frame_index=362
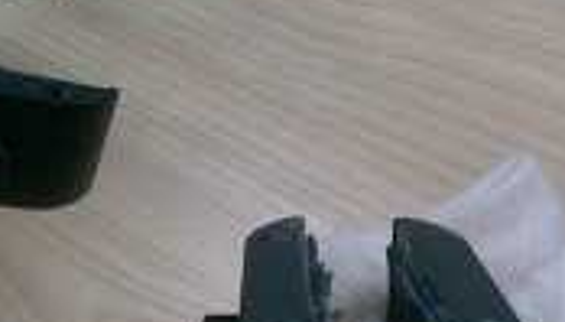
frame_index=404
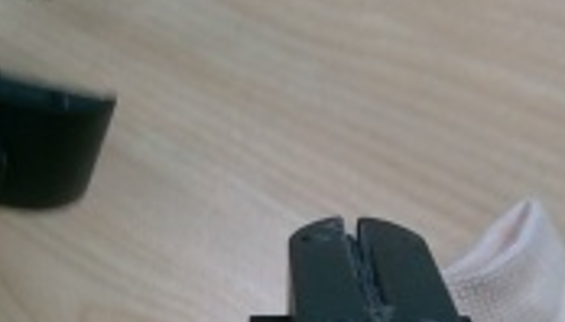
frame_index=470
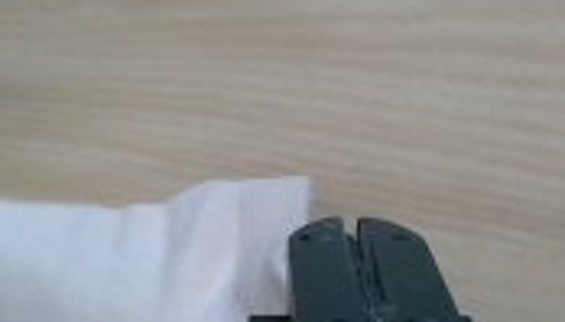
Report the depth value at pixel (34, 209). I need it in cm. around 20.1 cm
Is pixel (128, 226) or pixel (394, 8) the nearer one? pixel (128, 226)
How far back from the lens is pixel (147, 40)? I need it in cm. around 28.1 cm
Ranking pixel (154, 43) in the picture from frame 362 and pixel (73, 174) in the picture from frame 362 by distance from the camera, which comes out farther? pixel (154, 43) in the picture from frame 362
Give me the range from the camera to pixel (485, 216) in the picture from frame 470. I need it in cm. around 17.8 cm
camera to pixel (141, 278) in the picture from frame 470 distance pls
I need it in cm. around 17.6 cm
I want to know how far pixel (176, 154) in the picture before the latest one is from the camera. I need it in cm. around 20.5 cm
